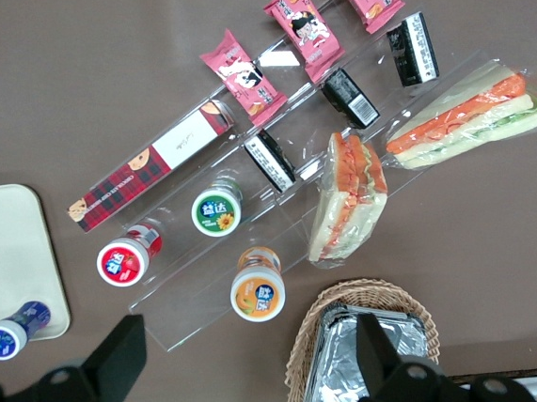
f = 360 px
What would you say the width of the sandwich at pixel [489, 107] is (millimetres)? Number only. 64
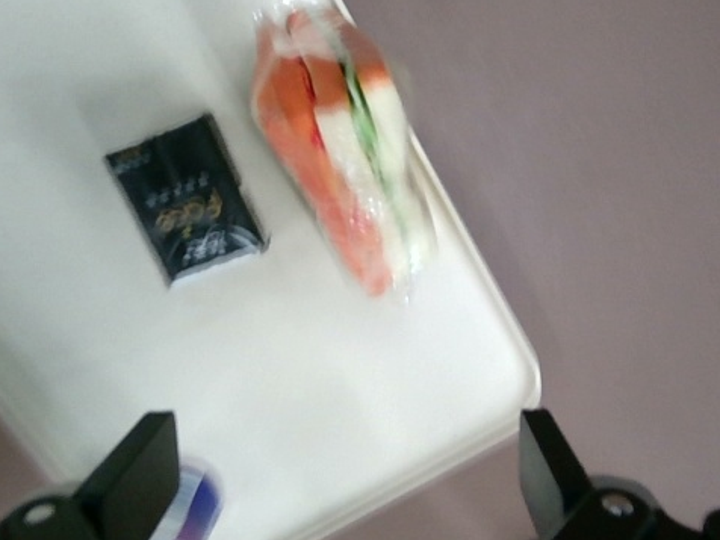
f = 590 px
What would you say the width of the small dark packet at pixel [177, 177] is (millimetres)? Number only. 51
